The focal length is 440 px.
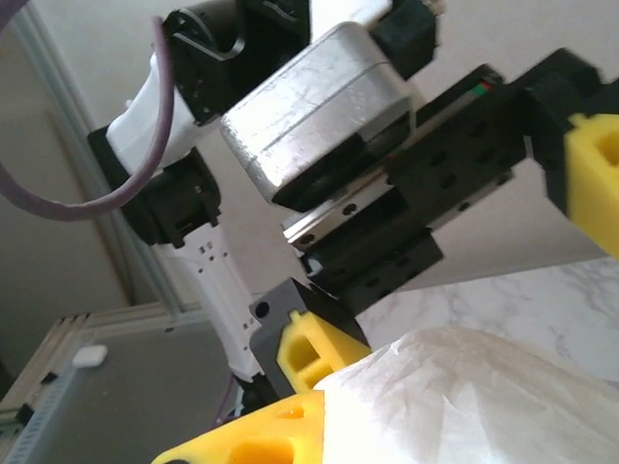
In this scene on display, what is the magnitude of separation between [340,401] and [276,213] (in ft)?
2.402

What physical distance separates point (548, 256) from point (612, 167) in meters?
0.818

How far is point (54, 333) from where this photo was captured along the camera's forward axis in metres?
0.956

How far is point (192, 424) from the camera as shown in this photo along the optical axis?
0.680 meters

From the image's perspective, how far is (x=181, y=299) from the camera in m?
0.896

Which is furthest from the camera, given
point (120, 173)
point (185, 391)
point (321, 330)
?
point (185, 391)

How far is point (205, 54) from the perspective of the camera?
0.766ft

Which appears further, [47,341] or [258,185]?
[47,341]

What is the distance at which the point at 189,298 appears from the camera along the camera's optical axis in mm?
891

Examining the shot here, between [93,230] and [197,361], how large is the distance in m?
1.243

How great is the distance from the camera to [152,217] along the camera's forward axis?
1.452 ft

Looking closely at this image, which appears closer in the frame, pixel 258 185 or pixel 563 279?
pixel 258 185

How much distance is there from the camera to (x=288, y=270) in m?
0.875

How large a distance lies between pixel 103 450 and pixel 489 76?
759 millimetres

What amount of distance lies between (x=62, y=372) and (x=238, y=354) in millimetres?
523

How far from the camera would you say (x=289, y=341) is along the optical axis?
0.150 meters

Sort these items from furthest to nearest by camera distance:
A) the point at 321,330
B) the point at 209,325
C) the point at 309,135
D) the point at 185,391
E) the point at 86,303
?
the point at 86,303 → the point at 209,325 → the point at 185,391 → the point at 321,330 → the point at 309,135

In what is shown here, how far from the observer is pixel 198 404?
27.87 inches

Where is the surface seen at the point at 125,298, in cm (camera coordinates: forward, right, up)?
(200.3, -83.6, -30.3)

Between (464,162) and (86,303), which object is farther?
(86,303)

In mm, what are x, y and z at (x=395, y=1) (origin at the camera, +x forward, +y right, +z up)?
(107, 21, 56)

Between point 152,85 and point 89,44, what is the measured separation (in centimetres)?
47.7

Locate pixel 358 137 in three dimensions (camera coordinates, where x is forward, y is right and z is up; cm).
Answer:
(10.0, 1.1, 2.1)
